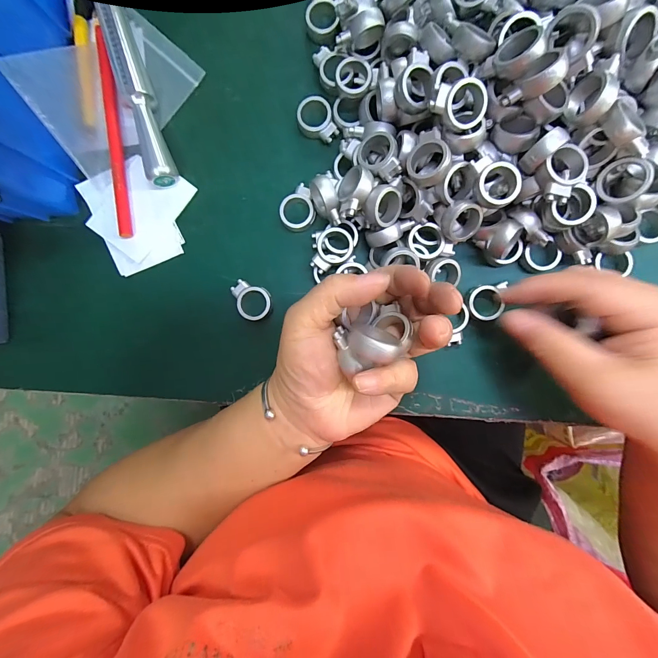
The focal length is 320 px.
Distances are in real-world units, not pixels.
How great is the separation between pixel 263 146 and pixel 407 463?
292mm

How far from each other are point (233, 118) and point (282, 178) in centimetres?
5.9

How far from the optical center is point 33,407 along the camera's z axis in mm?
1048

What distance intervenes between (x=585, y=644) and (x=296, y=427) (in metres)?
0.166

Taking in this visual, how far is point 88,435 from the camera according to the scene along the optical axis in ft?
3.501

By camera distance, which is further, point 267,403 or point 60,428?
point 60,428

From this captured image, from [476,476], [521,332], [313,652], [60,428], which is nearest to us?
[313,652]

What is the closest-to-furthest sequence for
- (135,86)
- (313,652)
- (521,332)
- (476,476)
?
(313,652)
(521,332)
(135,86)
(476,476)

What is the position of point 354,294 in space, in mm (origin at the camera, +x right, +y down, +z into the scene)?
(13, -17, 160)

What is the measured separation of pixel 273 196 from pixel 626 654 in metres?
0.320

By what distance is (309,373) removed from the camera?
17.4 cm

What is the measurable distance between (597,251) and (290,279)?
22.2 cm

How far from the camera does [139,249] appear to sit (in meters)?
0.247

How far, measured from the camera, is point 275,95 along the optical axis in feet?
0.805

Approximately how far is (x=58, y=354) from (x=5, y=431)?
49.79 inches

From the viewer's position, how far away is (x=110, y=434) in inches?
42.00

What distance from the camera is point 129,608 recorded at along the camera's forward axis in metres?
0.143

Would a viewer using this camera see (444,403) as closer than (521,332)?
No

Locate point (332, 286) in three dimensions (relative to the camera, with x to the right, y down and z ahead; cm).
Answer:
(0.2, -2.2, 16.3)

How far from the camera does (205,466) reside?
0.666 ft

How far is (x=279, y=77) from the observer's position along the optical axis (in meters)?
0.244

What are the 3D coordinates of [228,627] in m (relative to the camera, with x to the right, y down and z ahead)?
(-0.038, 0.113, 0.121)

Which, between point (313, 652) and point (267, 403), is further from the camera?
point (267, 403)
